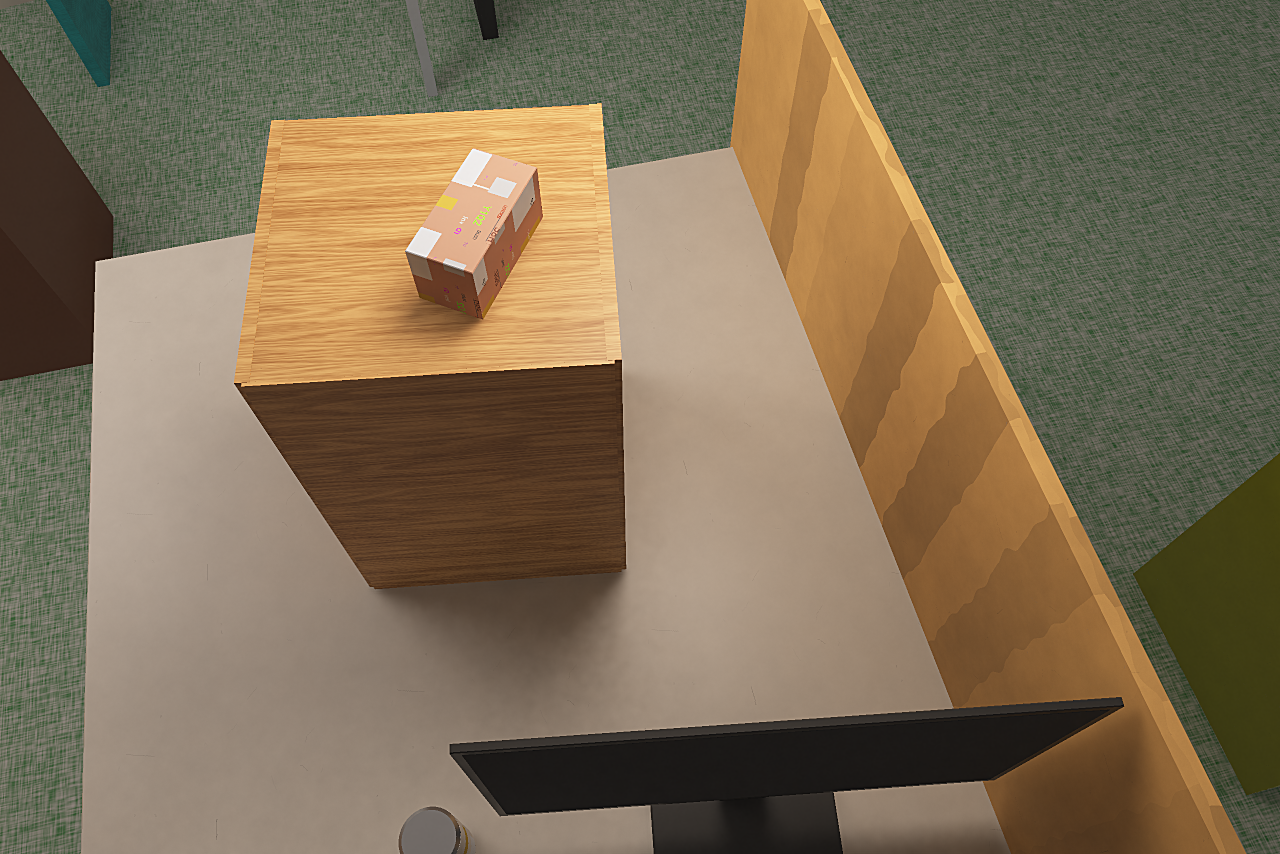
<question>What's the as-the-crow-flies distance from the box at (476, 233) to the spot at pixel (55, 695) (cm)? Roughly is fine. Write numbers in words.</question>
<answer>One hundred eighty-two centimetres</answer>
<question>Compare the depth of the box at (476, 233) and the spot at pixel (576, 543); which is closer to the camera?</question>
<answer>The box at (476, 233)</answer>
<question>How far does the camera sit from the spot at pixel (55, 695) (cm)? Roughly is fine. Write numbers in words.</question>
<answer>Two hundred twelve centimetres</answer>
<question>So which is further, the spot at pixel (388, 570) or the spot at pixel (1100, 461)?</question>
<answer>The spot at pixel (1100, 461)</answer>
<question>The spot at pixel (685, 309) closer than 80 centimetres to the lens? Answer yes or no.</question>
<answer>No</answer>
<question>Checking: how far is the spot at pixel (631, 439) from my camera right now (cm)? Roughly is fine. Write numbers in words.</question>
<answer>One hundred forty-four centimetres</answer>
